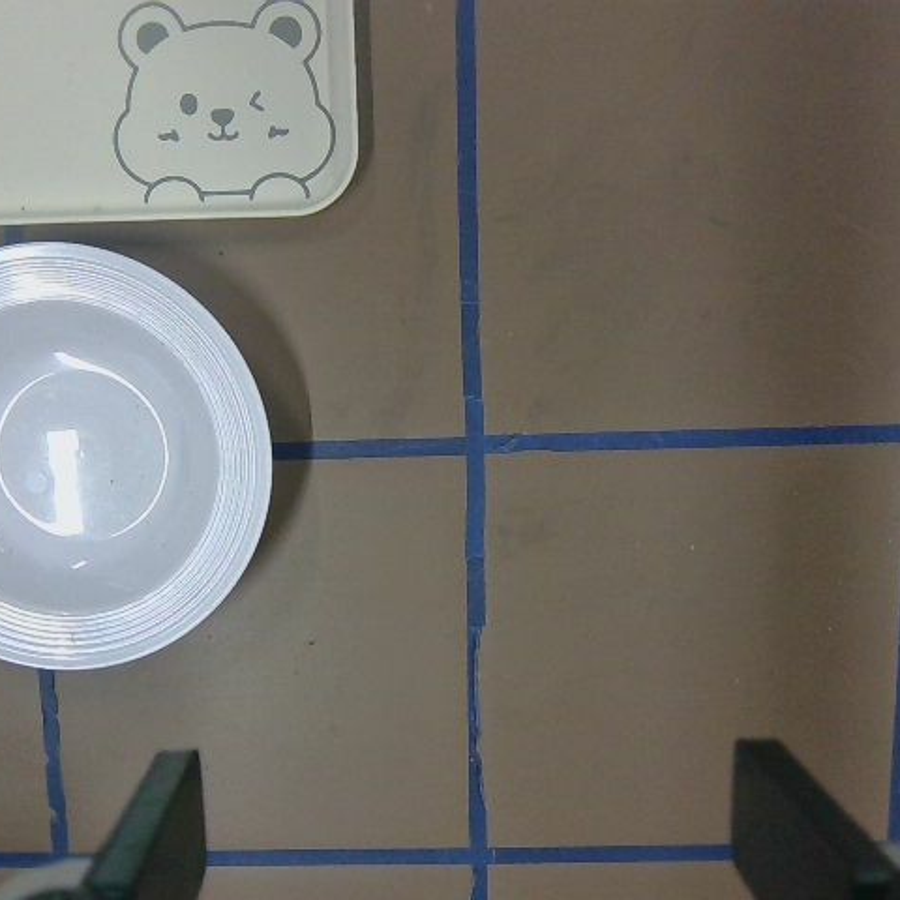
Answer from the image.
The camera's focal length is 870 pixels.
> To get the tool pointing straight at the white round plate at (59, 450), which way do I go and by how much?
Needs 198 millimetres left and 28 millimetres up to point at the white round plate at (59, 450).
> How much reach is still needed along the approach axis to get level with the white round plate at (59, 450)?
Something like 319 millimetres.
